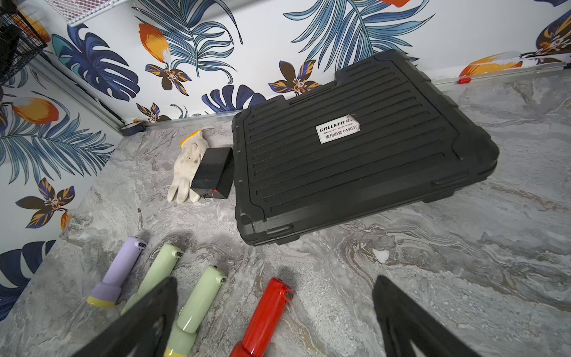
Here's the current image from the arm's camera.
the case label left-right relation to gripper:
right
sideways alignment to the red flashlight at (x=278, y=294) (mm; use signs: + is right):
+1
side shift to align with the ribbed black plastic case at (x=419, y=151) (mm; use signs: + is right):
+192
the red flashlight approach depth from the gripper tips (mm):
119
